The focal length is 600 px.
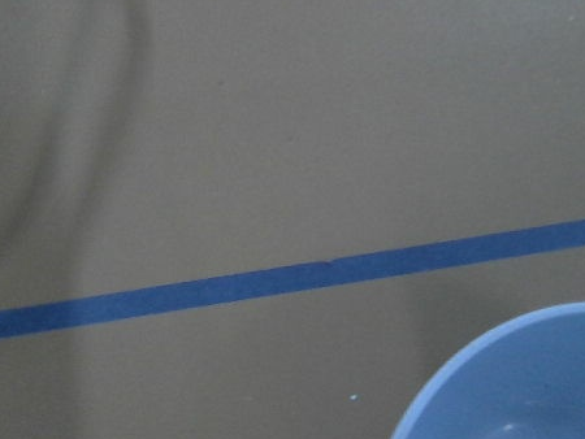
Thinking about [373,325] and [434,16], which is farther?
[434,16]

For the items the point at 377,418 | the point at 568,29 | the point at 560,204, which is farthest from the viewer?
the point at 568,29

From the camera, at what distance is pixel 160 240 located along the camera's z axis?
0.749 ft

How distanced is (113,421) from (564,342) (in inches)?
5.95

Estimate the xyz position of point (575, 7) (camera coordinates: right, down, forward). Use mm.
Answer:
(121, -91, 256)

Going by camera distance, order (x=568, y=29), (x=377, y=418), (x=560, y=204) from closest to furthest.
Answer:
1. (x=377, y=418)
2. (x=560, y=204)
3. (x=568, y=29)

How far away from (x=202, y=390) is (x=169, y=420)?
0.049 feet

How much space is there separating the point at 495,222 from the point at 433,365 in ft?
0.199

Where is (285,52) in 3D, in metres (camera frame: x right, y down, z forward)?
(-0.003, -0.068, 0.249)

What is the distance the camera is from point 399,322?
0.722 feet

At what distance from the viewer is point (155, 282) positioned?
8.82 inches

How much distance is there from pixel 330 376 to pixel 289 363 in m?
0.016

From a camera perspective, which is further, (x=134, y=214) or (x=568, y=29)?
(x=568, y=29)

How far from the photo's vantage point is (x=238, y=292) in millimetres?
223

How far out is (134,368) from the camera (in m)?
0.216

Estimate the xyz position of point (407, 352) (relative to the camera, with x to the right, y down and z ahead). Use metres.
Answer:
(0.042, 0.049, 0.217)

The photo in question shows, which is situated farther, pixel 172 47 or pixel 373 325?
pixel 172 47

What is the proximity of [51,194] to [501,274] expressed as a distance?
17.3 centimetres

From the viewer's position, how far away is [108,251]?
0.227 m

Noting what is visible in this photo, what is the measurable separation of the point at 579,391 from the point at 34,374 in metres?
0.184

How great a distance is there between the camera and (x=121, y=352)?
0.713 ft

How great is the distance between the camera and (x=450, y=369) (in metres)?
0.167

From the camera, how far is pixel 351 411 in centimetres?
21.2
